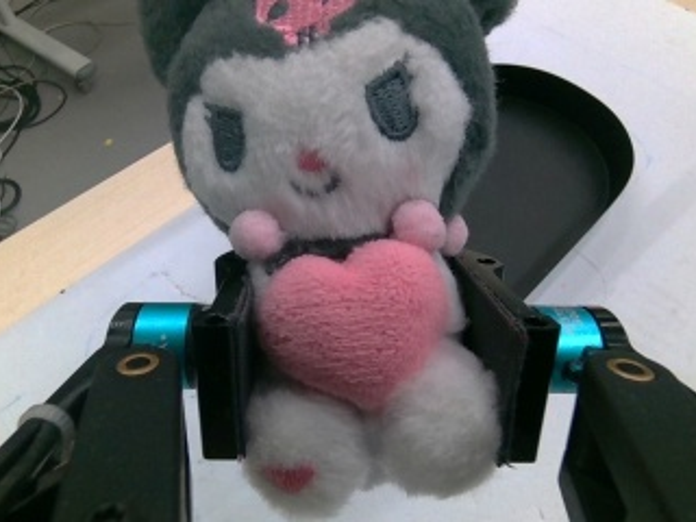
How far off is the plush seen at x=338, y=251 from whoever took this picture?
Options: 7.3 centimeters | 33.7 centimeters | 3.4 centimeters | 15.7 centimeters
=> 7.3 centimeters
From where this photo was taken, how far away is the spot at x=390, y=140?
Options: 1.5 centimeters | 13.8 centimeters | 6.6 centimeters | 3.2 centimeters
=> 6.6 centimeters
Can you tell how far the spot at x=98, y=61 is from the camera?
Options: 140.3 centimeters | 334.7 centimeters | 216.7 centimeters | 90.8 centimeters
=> 140.3 centimeters
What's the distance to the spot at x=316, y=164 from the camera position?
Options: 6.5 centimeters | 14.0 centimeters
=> 6.5 centimeters
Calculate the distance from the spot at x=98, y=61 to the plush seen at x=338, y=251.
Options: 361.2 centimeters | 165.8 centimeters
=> 165.8 centimeters
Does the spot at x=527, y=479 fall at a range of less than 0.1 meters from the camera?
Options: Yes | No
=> No
